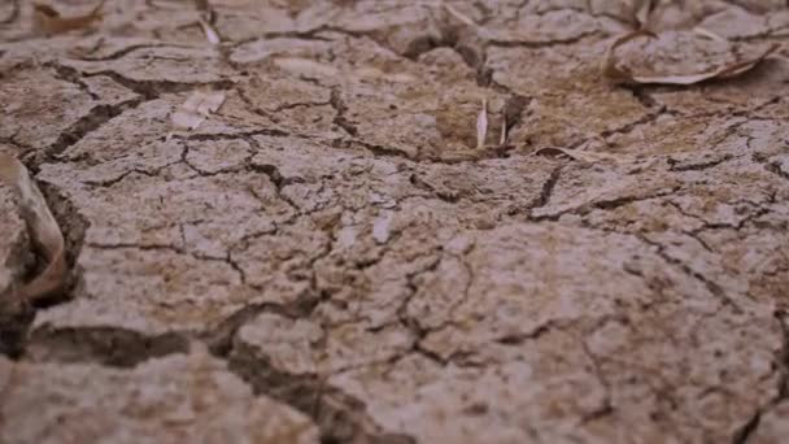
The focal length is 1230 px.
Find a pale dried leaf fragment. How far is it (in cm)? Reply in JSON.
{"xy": [672, 78], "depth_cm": 57.0}
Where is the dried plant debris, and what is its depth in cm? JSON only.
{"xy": [692, 74], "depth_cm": 57.2}
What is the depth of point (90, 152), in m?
0.494
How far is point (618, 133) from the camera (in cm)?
53.6
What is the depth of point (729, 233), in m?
0.456
